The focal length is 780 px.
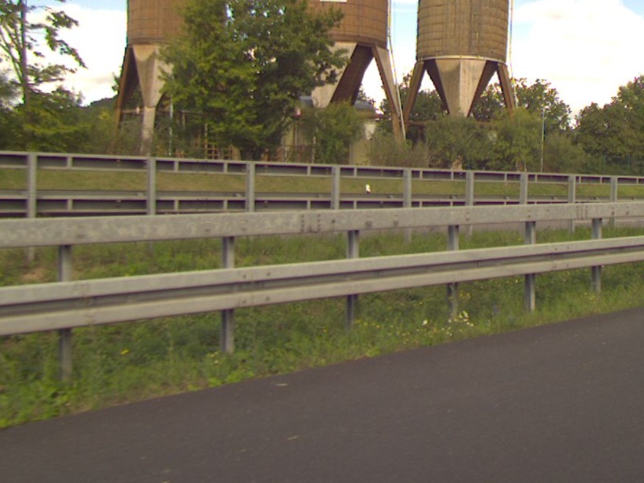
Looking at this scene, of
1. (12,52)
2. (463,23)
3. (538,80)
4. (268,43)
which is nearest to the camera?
(12,52)

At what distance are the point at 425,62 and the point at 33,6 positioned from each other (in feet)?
98.3

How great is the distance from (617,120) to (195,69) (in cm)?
6022

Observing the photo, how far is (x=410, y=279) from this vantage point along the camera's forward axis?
7.34 metres

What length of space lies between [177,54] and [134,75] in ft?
74.6

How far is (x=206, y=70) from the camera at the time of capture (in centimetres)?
2692

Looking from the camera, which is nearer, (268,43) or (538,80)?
(268,43)

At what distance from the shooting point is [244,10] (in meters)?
27.6

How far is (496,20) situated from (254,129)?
25602mm

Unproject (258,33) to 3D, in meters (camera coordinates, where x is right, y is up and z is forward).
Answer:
(-2.19, 7.05, 27.19)

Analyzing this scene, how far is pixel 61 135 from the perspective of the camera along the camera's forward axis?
1007 inches

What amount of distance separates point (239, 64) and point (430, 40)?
25.2 metres

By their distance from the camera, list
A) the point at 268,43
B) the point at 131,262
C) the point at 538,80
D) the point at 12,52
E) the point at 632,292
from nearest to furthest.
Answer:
the point at 131,262
the point at 632,292
the point at 12,52
the point at 268,43
the point at 538,80

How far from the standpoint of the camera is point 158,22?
46.8 m

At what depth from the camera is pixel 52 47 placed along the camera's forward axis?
24862mm

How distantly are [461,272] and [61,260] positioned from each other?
4329 mm

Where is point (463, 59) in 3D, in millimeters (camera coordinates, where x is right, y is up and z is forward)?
(9092, 11170, 48530)

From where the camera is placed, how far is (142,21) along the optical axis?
155ft

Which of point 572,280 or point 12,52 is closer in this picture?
point 572,280

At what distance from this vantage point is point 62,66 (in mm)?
25210

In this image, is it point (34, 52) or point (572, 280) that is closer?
point (572, 280)

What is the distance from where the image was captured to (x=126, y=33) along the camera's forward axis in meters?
48.4

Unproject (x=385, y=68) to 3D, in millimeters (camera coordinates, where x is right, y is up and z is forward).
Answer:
(3716, 9609, 44252)
